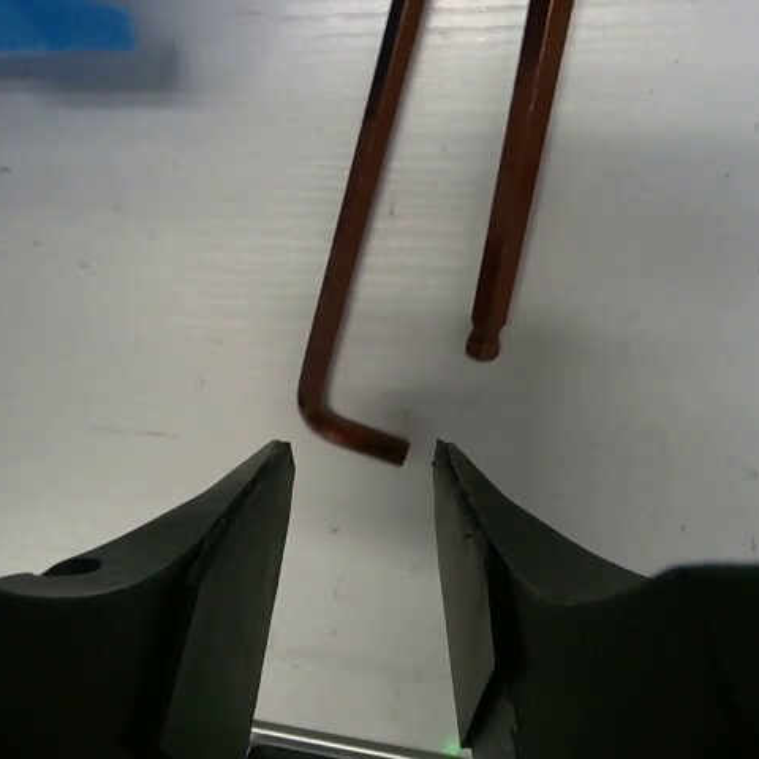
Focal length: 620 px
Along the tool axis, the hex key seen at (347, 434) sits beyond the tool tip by 3.6 centimetres.
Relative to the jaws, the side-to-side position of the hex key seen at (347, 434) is 0.7 centimetres left.
